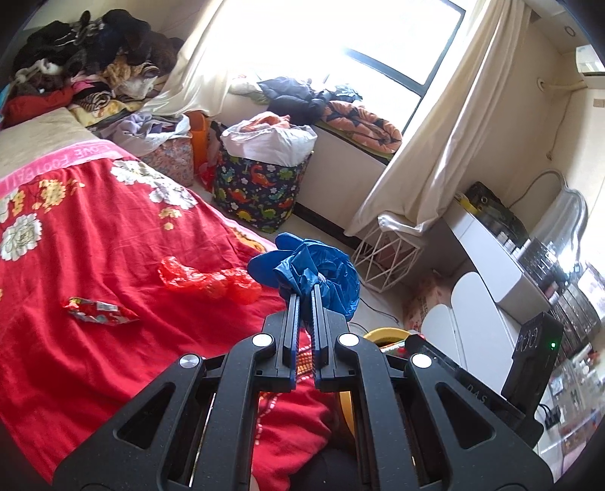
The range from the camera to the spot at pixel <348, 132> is 135 cm.
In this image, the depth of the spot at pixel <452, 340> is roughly 66 cm.
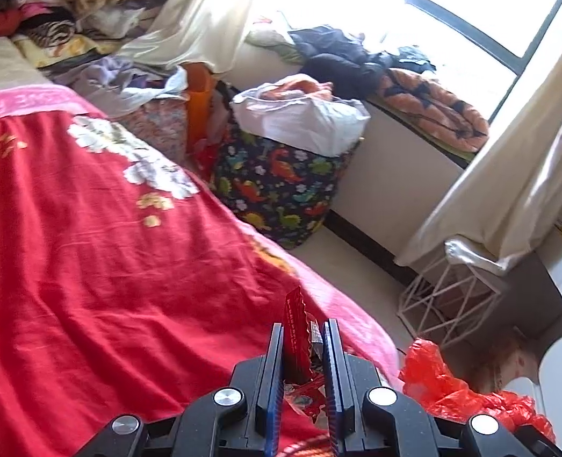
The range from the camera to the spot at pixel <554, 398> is 53 cm.
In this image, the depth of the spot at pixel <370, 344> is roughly 39 cm.
